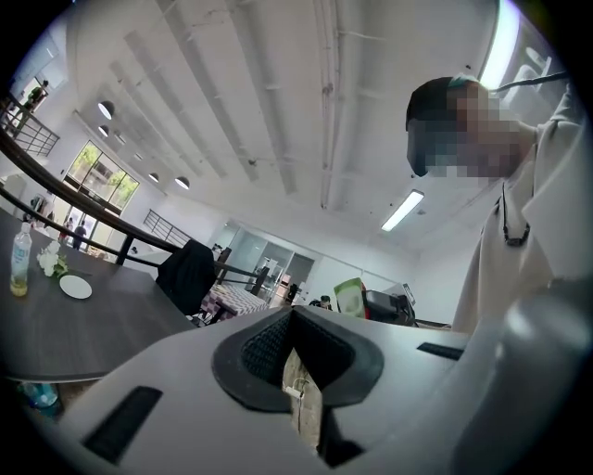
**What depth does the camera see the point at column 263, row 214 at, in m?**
4.057m

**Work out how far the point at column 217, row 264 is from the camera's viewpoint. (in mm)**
1561mm

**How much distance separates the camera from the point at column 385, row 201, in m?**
2.509m

